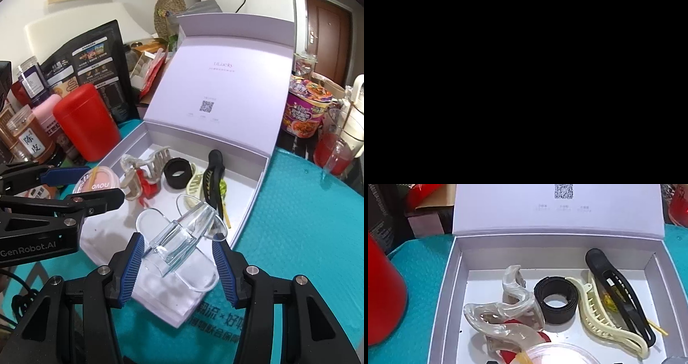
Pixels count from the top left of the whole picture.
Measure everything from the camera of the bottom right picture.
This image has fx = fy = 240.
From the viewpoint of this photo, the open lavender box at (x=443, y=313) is 19.5 centimetres away.
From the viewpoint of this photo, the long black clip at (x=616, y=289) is 22.8 centimetres away.
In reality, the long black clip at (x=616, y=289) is 2.3 centimetres wide.
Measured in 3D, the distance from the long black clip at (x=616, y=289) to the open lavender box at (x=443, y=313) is 16.1 centimetres.
